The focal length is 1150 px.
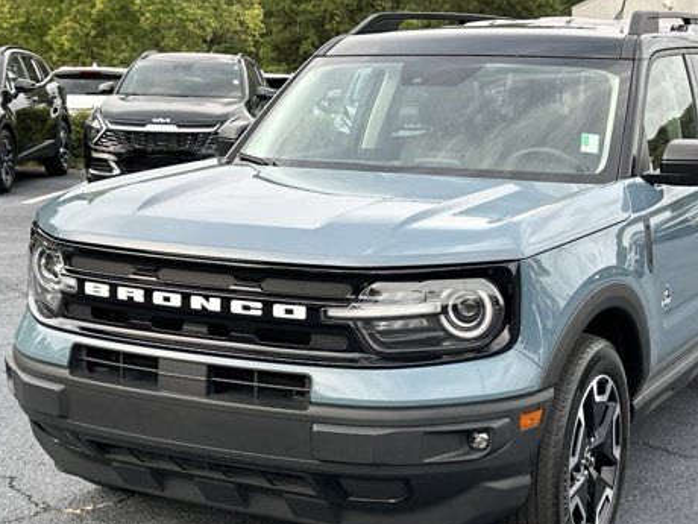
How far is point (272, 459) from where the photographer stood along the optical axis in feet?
10.5

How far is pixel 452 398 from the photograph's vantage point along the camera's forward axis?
10.3 feet

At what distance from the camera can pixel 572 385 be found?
345 centimetres

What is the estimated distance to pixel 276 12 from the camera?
2240 inches

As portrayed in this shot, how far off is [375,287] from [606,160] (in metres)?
1.40

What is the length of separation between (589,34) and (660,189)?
762 millimetres

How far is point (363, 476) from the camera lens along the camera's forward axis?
3.15 m

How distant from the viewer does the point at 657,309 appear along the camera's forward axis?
4.19 m

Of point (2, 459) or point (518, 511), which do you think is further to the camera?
point (2, 459)

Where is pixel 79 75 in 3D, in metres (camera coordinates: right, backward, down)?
(-4.55, -19.82, -3.15)

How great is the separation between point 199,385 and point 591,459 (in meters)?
1.36

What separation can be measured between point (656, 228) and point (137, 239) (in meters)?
1.90

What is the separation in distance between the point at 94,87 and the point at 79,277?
56.1 feet

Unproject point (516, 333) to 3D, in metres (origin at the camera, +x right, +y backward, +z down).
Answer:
(0.47, -3.24, 0.20)

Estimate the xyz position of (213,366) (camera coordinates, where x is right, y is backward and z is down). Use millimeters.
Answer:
(-386, -3281, 298)

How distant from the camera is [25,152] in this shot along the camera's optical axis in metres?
14.9

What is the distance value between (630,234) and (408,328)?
1.14m

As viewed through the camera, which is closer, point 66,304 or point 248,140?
point 66,304

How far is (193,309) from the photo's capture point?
334 centimetres

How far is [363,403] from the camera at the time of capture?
10.2ft

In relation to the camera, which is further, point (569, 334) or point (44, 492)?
point (44, 492)
